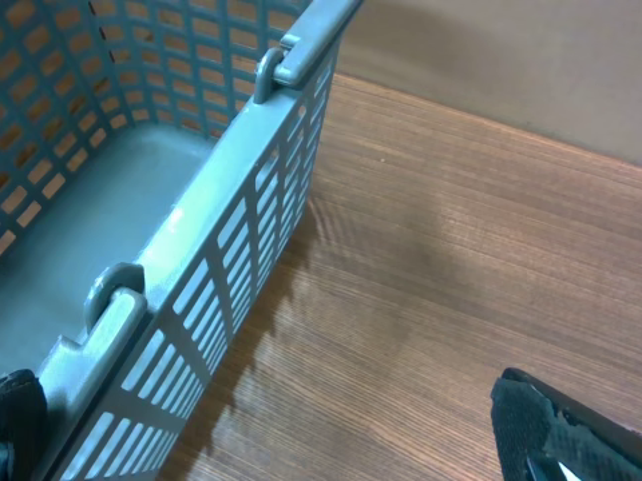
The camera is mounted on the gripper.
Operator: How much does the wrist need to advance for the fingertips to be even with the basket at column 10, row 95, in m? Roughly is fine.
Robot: About 0.30 m, forward only.
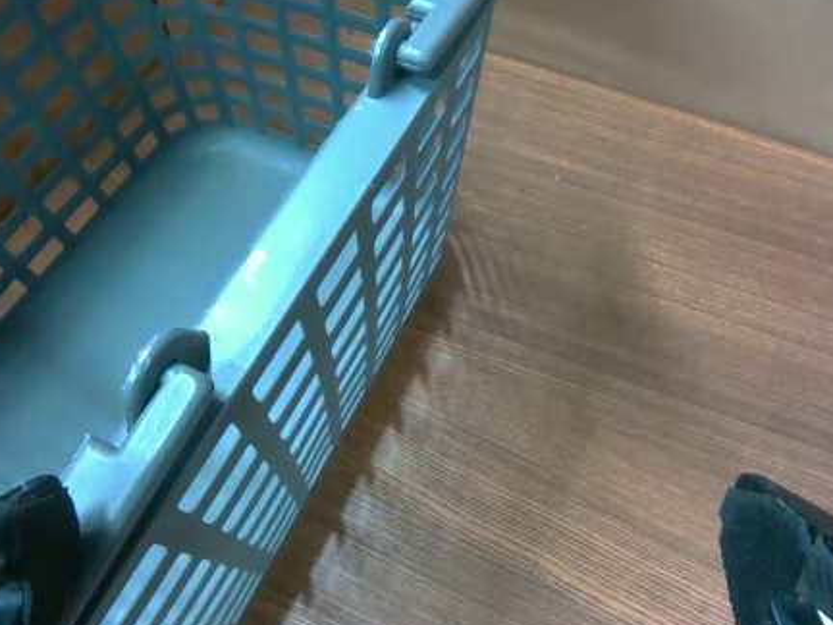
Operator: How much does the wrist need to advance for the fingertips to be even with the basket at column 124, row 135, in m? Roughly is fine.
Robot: About 0.37 m, forward only.
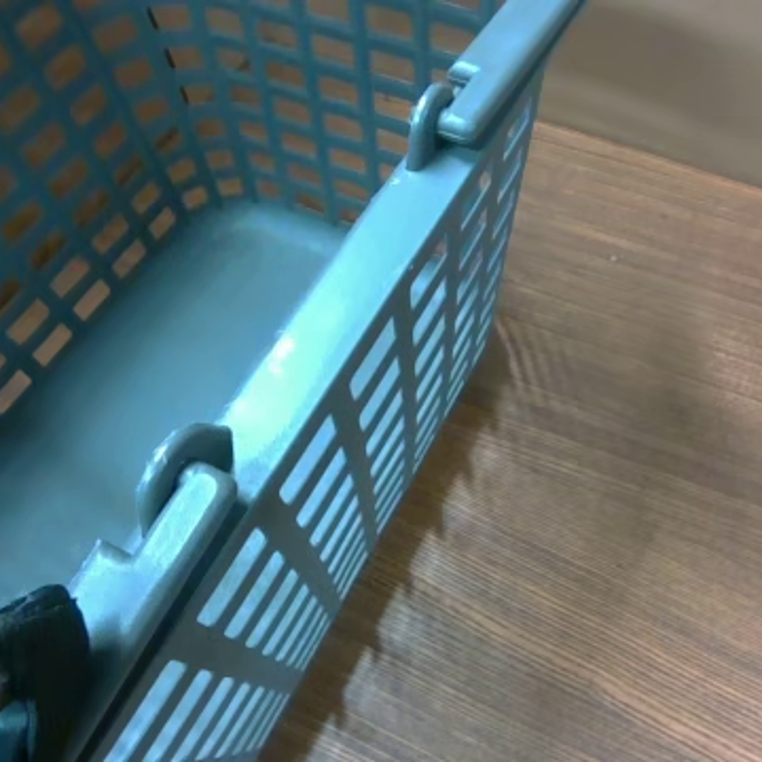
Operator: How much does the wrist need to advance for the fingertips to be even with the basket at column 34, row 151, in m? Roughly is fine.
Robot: About 0.31 m, forward only.
